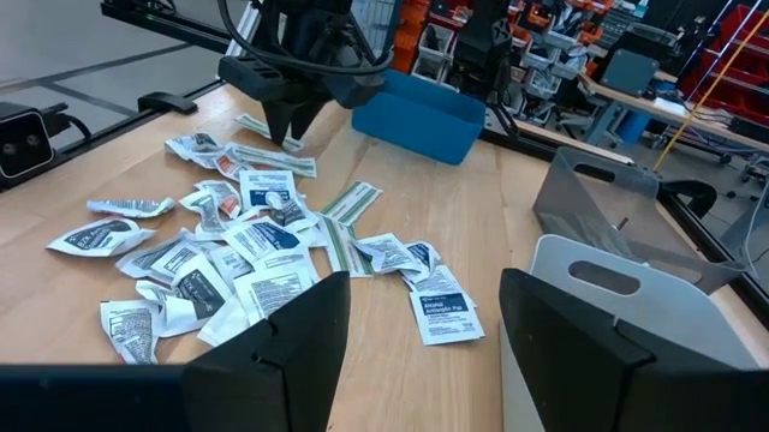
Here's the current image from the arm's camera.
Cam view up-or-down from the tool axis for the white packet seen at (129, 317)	down
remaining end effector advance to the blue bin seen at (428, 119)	44 centimetres
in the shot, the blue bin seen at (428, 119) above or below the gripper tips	above
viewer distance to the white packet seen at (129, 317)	24 centimetres
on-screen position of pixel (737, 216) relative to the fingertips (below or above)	above
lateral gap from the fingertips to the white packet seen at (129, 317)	17 centimetres to the left
